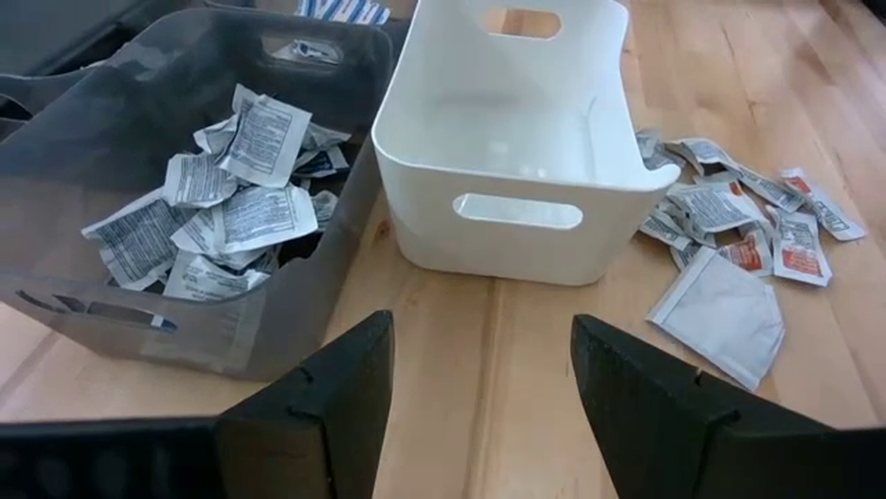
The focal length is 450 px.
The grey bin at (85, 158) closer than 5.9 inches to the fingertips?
no

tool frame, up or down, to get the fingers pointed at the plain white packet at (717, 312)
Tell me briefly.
The gripper should go down.

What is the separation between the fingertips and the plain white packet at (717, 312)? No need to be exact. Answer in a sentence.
The distance separating the plain white packet at (717, 312) from the fingertips is 21 centimetres.

